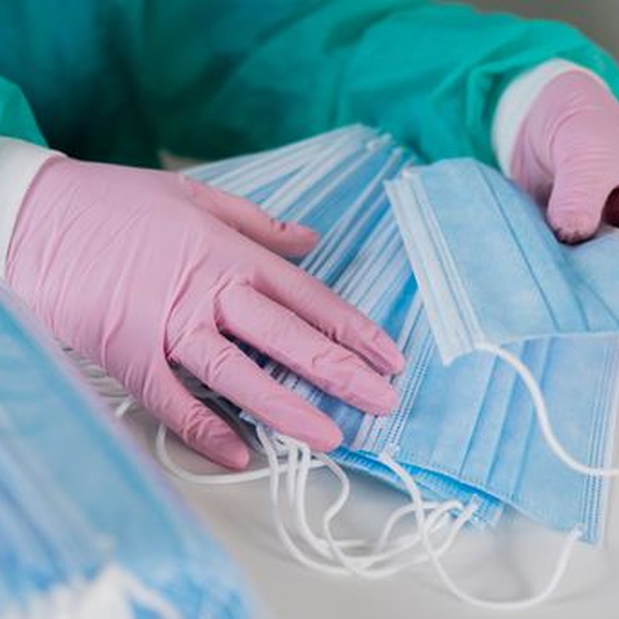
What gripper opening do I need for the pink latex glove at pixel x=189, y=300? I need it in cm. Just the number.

10.0

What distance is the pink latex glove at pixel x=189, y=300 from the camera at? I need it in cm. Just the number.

71.7

